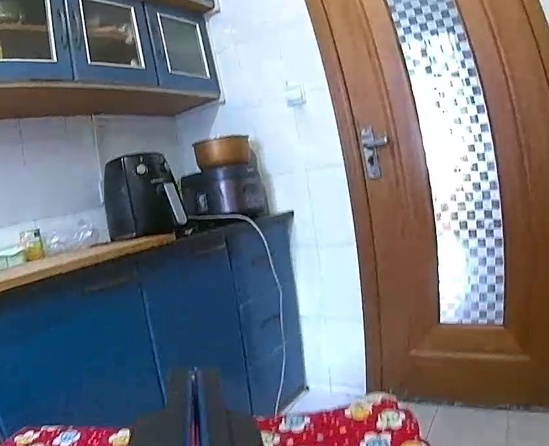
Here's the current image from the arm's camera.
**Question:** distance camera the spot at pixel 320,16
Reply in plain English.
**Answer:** The spot at pixel 320,16 sits 1423 mm from the camera.

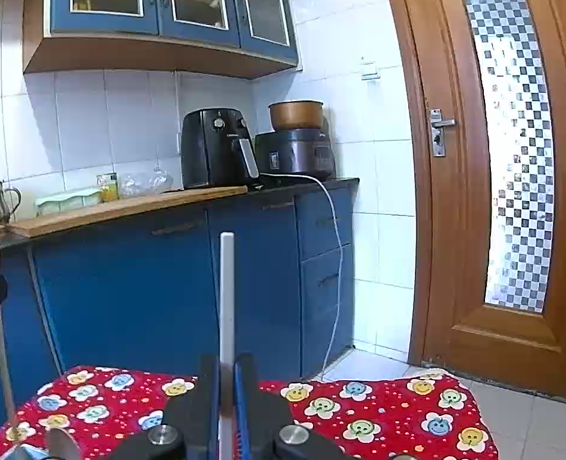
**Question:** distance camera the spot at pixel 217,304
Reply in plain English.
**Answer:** The spot at pixel 217,304 sits 978 mm from the camera.

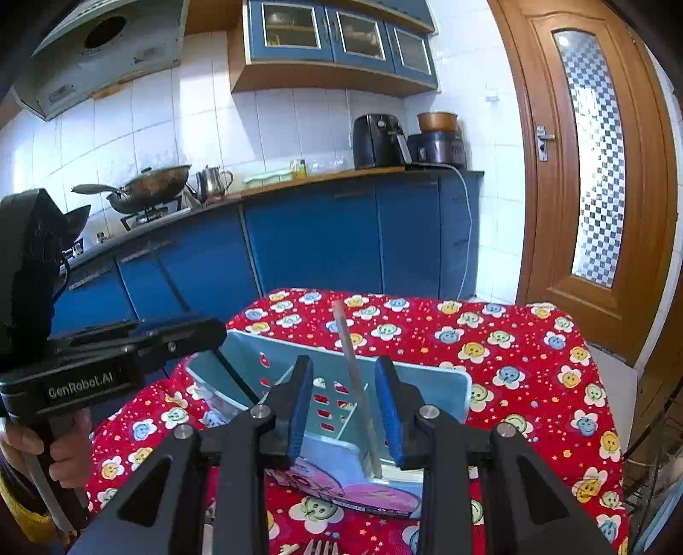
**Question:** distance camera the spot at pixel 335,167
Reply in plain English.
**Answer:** The spot at pixel 335,167 sits 1003 mm from the camera.

